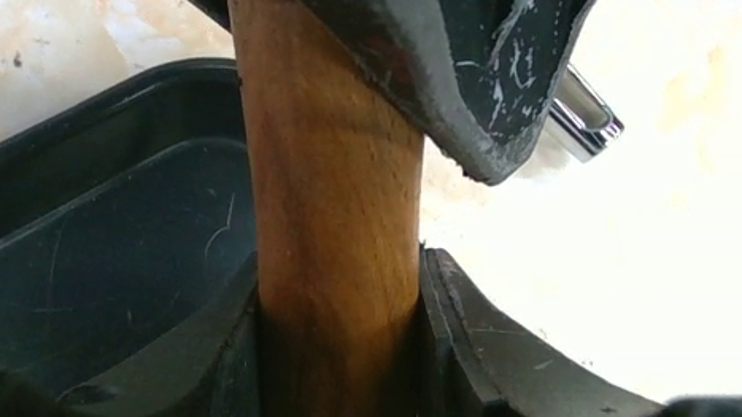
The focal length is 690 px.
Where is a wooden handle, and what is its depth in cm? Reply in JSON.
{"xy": [337, 147], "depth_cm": 9.3}
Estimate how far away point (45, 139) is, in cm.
18.1
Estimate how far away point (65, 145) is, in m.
0.185
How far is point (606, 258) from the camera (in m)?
0.227
